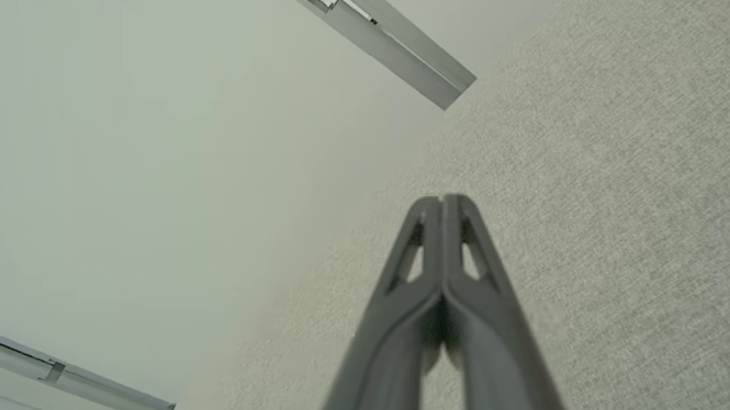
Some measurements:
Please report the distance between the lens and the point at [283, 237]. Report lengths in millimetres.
1006 millimeters from the camera.
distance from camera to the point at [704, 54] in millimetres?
Depth: 230 millimeters.
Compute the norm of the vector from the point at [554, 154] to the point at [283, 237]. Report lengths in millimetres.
Approximately 766 millimeters.
